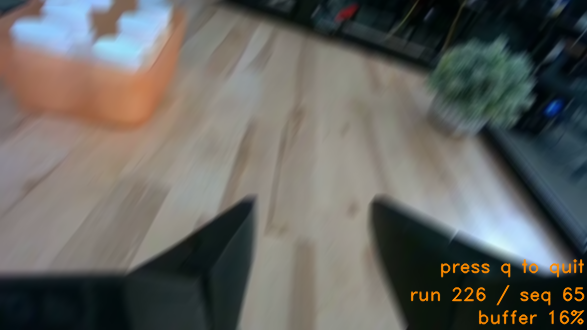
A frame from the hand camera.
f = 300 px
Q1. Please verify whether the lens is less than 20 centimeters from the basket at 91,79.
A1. No.

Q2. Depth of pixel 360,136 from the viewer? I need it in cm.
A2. Approximately 42.2 centimeters.

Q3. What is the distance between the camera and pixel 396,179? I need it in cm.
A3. 37.3 centimeters or so.

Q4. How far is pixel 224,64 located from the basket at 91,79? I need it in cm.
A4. It comes to 23.0 centimeters.

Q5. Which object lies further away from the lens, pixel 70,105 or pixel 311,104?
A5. That would be pixel 311,104.

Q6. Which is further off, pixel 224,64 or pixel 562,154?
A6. The farther one is pixel 562,154.

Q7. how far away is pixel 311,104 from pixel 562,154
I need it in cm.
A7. ~381.0 centimeters

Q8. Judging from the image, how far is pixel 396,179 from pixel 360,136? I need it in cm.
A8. I get 8.3 centimeters.

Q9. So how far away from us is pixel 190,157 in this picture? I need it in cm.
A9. Depth: 29.7 centimeters.

